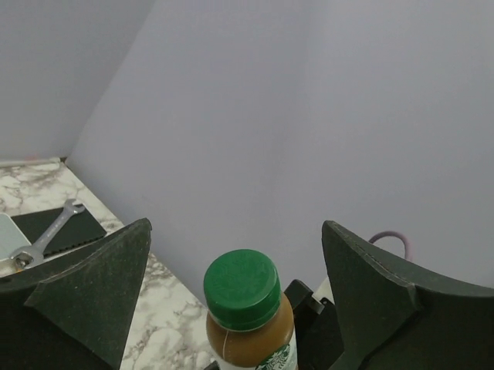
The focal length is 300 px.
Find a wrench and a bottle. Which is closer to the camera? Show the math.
Wrench: at (28, 256), depth ≈ 52.7 cm
Bottle: at (249, 321), depth ≈ 14.5 cm
Comparison: 14.5 < 52.7
Closer: bottle
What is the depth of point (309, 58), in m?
0.64
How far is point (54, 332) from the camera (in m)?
0.07
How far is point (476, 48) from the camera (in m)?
0.55
